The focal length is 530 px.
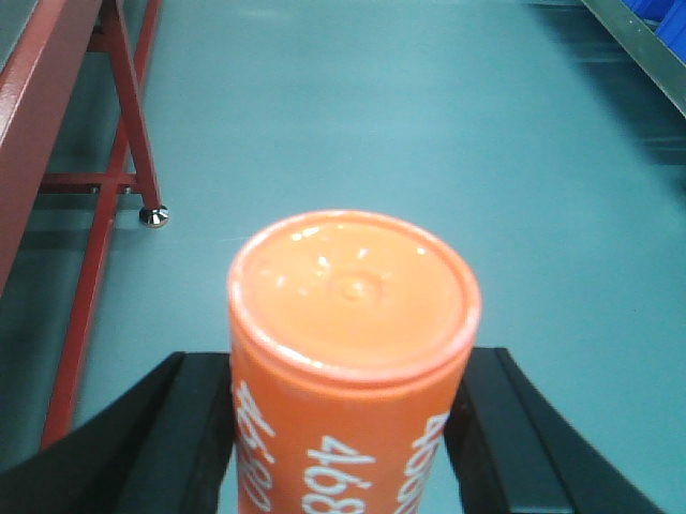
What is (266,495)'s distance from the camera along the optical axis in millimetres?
116

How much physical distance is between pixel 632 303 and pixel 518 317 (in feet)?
1.186

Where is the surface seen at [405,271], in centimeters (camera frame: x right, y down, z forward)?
(1.6, 0.8, 11.2)

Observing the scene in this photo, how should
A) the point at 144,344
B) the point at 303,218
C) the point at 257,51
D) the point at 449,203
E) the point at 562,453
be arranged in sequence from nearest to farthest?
the point at 562,453
the point at 303,218
the point at 144,344
the point at 449,203
the point at 257,51

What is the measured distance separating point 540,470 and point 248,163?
159.5 centimetres

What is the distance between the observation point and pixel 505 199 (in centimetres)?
171.0

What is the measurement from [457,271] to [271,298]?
0.130ft

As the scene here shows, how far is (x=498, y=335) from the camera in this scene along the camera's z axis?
1389mm

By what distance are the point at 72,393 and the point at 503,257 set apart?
115.8cm

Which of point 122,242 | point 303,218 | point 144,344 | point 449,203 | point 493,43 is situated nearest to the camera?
point 303,218

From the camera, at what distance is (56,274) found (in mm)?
1309

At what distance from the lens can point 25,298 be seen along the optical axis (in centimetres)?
125.7

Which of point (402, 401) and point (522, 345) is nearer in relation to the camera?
point (402, 401)

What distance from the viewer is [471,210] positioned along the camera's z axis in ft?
5.445

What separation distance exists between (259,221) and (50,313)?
1.846 ft

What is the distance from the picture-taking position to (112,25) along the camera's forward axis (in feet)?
3.309

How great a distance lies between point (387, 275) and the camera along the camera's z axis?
111 mm

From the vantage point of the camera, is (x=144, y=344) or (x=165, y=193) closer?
(x=144, y=344)

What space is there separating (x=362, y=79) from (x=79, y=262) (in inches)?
47.16

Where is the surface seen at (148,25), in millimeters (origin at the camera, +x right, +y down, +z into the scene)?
(-604, -694, 1778)

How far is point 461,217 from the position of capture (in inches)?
64.32

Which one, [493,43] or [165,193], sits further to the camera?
[493,43]

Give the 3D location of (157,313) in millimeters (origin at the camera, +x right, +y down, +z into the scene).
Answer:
(-415, 193, 1278)
